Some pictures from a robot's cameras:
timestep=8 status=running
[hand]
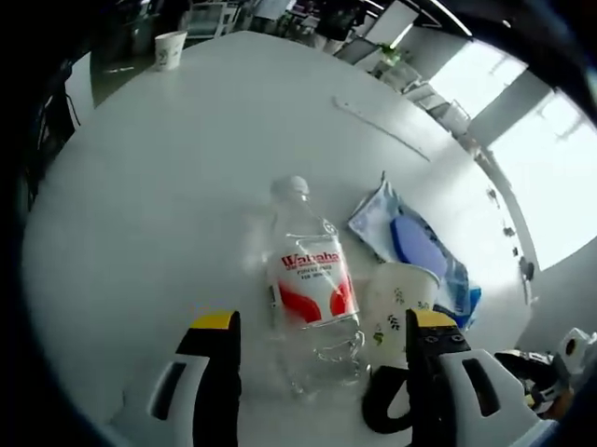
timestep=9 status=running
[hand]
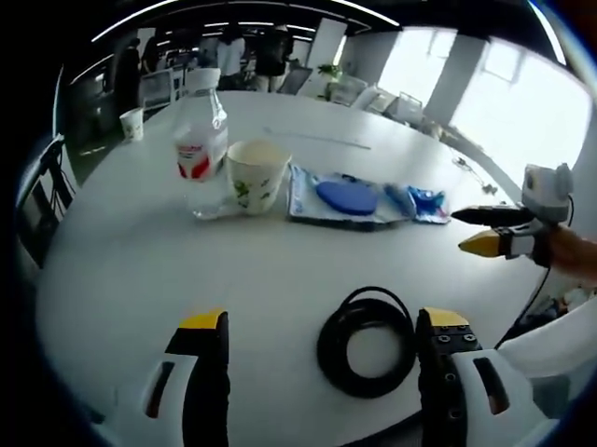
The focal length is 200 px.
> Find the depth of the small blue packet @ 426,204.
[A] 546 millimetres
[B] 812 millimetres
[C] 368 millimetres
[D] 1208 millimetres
C
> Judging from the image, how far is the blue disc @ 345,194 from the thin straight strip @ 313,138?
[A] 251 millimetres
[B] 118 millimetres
A
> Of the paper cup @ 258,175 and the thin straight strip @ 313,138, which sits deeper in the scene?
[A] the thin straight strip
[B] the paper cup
A
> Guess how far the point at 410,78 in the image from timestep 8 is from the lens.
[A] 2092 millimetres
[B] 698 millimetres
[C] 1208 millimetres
A
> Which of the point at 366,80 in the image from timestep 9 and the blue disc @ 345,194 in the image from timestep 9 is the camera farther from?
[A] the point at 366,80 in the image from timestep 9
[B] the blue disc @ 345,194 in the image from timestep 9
A
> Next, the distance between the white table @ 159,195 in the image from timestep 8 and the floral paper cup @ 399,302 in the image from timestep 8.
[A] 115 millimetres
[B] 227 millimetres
B
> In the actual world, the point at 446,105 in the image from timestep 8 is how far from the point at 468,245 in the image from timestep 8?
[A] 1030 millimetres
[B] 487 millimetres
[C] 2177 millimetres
C
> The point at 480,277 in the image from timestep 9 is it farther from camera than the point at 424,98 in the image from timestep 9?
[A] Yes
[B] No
B
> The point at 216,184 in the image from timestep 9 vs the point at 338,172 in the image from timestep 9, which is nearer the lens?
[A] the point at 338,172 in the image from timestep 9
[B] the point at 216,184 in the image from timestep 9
B
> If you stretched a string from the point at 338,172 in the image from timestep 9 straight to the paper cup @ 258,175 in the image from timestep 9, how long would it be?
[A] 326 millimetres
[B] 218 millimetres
B
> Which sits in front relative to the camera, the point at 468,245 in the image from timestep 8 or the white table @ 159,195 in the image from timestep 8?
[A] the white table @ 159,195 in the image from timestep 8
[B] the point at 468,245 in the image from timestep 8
A
